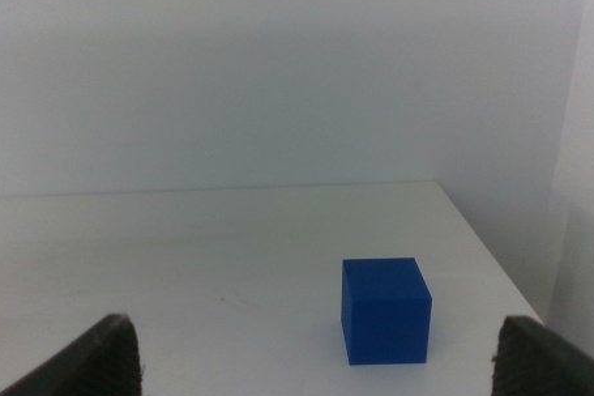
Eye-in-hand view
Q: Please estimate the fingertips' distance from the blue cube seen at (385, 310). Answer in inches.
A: 10.0 inches, roughly.
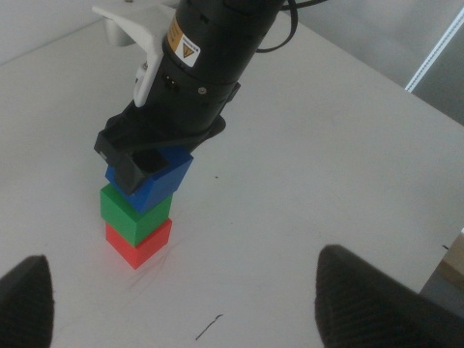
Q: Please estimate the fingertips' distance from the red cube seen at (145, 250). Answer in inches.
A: 14.1 inches, roughly.
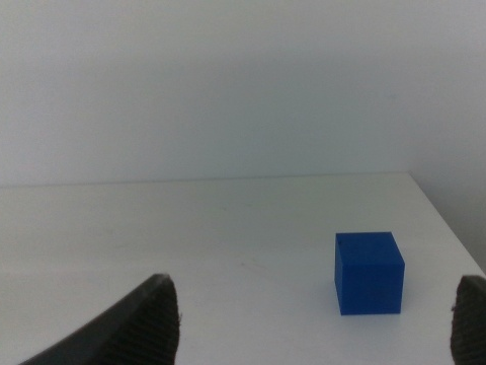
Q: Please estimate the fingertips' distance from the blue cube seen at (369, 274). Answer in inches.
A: 10.0 inches, roughly.
